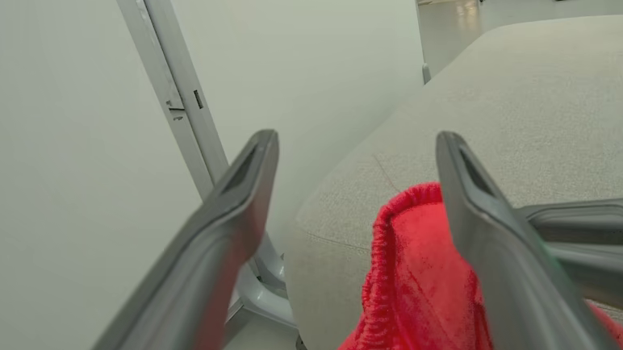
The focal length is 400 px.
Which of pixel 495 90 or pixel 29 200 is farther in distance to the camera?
pixel 495 90

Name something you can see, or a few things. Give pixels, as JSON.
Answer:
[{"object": "clothing", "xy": [409, 295]}]

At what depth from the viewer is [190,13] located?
683 millimetres

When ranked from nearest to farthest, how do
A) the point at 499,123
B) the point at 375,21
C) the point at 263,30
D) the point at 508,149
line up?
the point at 508,149 < the point at 499,123 < the point at 263,30 < the point at 375,21

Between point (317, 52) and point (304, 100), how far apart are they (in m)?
0.129

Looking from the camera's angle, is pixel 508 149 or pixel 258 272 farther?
pixel 258 272

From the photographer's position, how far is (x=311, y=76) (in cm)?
94.8

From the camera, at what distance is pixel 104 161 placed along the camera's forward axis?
616 mm

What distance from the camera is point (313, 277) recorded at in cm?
55.8

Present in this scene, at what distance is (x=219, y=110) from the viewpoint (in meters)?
0.764

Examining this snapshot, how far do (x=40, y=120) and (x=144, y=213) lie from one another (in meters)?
0.210

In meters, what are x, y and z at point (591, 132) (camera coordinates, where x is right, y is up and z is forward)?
(0.390, 0.056, 0.514)

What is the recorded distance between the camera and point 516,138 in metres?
0.553

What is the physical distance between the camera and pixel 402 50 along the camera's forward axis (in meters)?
1.284

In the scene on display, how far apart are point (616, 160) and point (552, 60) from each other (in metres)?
0.425

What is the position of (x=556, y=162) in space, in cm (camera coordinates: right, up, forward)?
(31.1, 1.4, 47.9)

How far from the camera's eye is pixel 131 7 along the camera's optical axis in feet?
1.999
